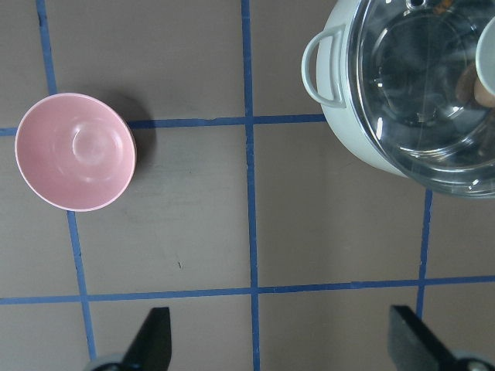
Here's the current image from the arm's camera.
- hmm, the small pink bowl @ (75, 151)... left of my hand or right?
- left
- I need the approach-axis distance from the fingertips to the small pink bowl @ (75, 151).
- approximately 29.7 cm
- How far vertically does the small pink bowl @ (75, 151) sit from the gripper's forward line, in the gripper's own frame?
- up by 7.1 cm
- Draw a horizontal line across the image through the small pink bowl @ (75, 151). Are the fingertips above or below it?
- below
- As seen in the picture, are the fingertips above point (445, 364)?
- yes
